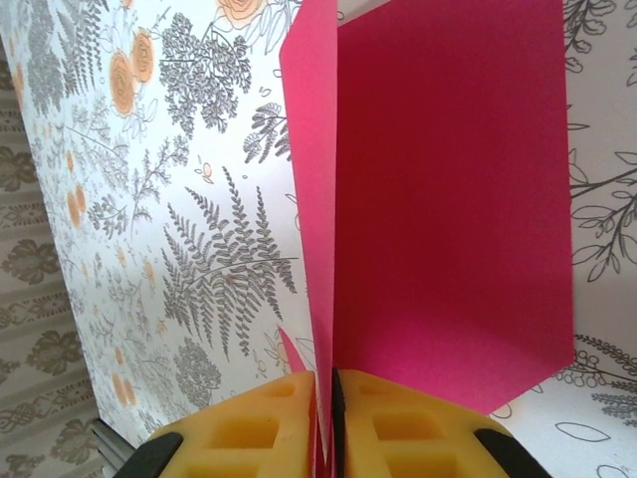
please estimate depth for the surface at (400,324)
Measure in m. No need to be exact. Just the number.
0.12
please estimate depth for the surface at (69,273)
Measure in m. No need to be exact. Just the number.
0.49
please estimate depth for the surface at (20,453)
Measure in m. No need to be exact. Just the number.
0.54
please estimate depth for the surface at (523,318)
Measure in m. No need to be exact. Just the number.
0.10
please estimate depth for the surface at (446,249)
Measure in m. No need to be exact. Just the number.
0.11
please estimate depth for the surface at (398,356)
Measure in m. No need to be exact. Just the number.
0.12
